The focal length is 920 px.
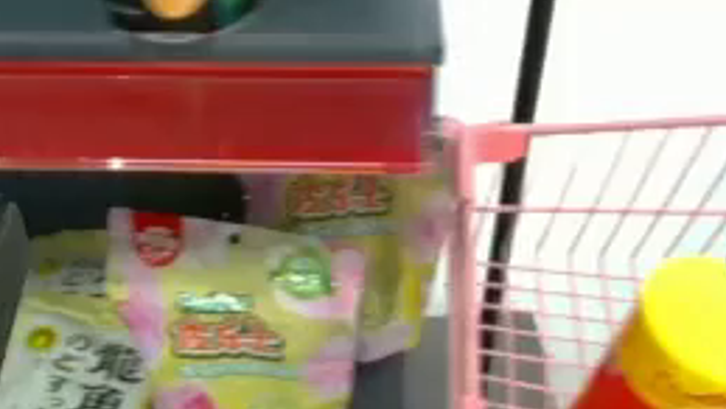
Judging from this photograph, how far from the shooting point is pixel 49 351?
708mm

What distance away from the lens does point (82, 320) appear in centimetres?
72.8

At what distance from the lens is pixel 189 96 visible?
34.5 cm

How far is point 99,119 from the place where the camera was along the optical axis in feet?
1.14

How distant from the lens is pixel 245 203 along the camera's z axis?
723mm

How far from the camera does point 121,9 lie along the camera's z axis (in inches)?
13.31

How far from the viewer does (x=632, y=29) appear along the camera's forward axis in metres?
2.00

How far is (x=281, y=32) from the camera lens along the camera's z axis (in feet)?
1.14

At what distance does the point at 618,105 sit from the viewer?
1.84 metres
